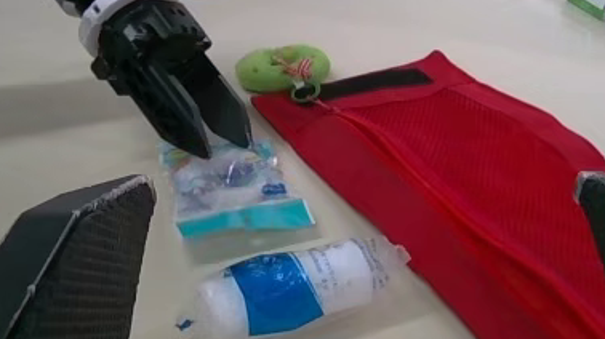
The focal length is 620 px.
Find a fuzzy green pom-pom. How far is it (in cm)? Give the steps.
Location: (282, 66)
Opposite edges: (236, 75), (331, 62)
Span in the image = sqrt((331 - 236)^2 + (75 - 62)^2) = 96 px
Real span ≈ 7.5 cm
Distance = focal length * real span / span in the image = 620 * 7.5 / 96 = 48.4 cm
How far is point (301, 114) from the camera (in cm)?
43.6
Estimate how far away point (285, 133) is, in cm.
41.9
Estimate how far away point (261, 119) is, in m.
0.439
